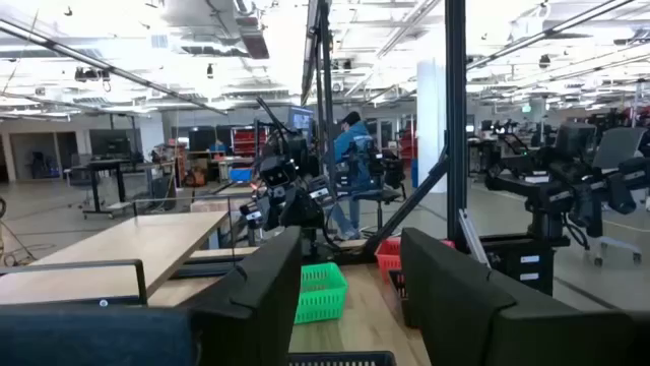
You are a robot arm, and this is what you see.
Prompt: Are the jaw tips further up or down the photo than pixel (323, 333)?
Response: up

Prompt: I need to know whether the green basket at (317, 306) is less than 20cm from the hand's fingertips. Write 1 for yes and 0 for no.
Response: 0

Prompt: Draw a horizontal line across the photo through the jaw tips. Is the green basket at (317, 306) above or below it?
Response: below

